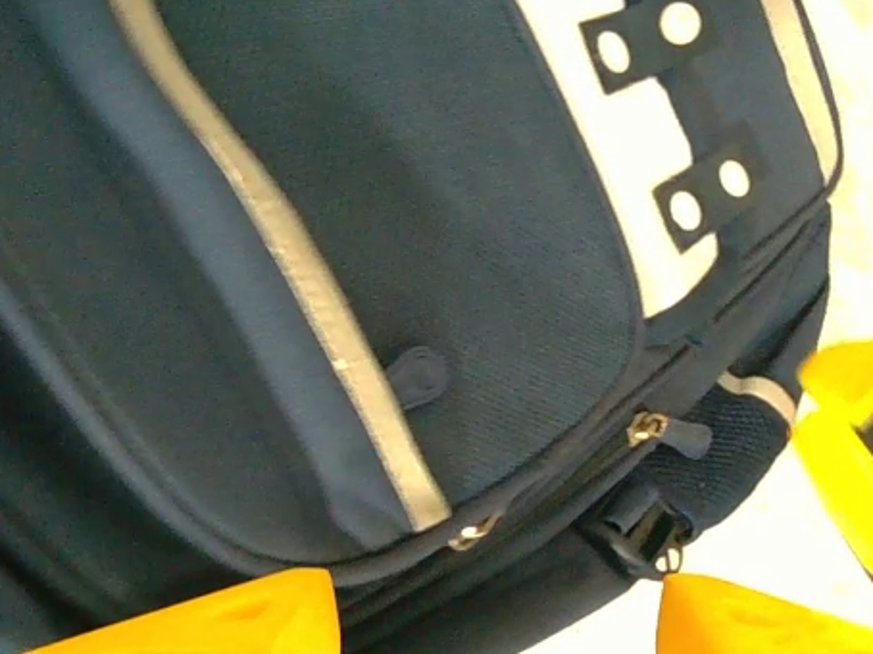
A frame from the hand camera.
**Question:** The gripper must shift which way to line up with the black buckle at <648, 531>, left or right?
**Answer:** right

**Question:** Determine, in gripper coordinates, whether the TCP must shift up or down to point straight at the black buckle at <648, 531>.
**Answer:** down

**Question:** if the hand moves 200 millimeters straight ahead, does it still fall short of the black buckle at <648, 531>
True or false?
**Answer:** false

